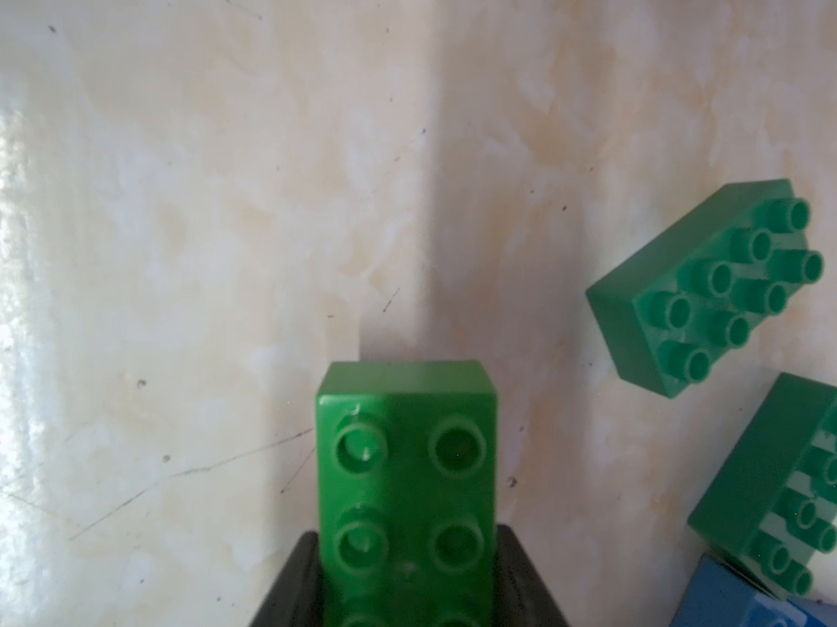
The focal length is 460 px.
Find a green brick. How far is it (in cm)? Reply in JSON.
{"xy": [684, 299], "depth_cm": 12.4}
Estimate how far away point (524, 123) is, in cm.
12.7
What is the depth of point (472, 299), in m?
0.128
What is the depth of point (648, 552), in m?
0.161
